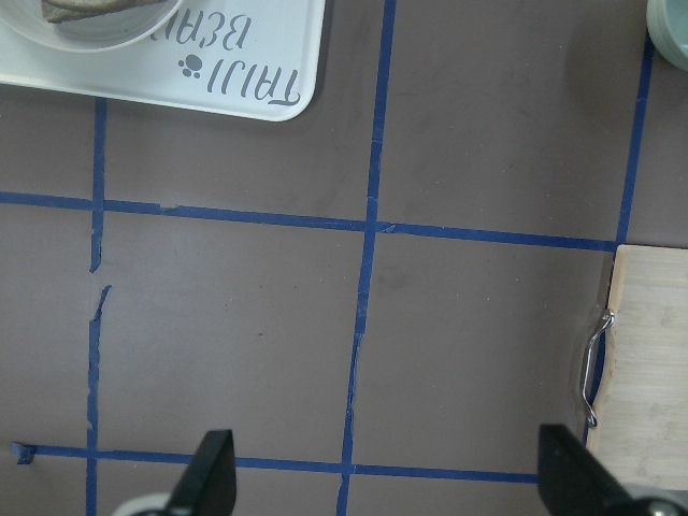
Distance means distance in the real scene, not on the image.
The distance of pixel (463, 183) from pixel (143, 211) is about 286mm.
The distance of pixel (417, 420) from pixel (316, 256) is about 186mm.
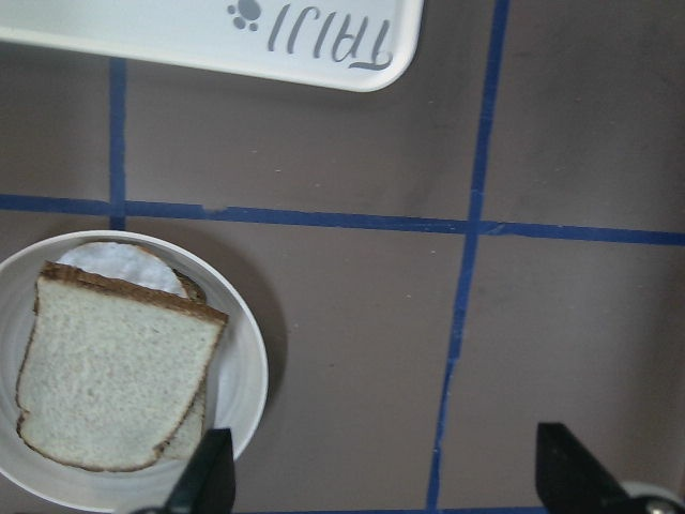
The distance of pixel (504, 437) from pixel (391, 108) is about 269mm.
The distance of pixel (42, 126) from pixel (419, 267) is about 263mm.
